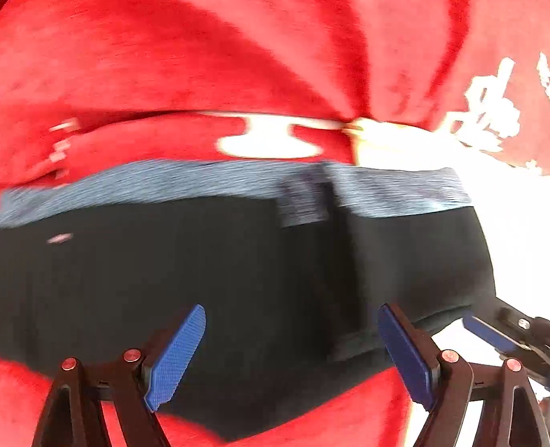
### distance camera the spot at pixel (x=479, y=124)
A. 23.6 cm B. 106.8 cm C. 11.1 cm D. 50.2 cm
A. 23.6 cm

### What's the distance to the spot at pixel (x=203, y=366) from the camera position?
A. 13.1 cm B. 18.5 cm
A. 13.1 cm

### Not the pixel distance, the real one: how far is the spot at pixel (x=378, y=89) from the spot at pixel (x=203, y=366)?
A. 53.6 cm B. 27.2 cm C. 105.7 cm
B. 27.2 cm

### Between the spot at pixel (x=402, y=82) and the spot at pixel (x=418, y=129), what's the distance?
A. 1.5 cm B. 3.2 cm C. 7.1 cm
C. 7.1 cm

### How much is the distance from the spot at pixel (x=149, y=206) to the spot at pixel (x=479, y=124)?
A. 74.8 cm B. 138.3 cm C. 40.5 cm
C. 40.5 cm

### Is the separation between the spot at pixel (x=378, y=89) and the camera under 10 cm?
A. Yes B. No
B. No

### Which one is closer to the lens, the spot at pixel (x=418, y=129) or the spot at pixel (x=402, y=82), in this image?
A. the spot at pixel (x=418, y=129) B. the spot at pixel (x=402, y=82)
B. the spot at pixel (x=402, y=82)

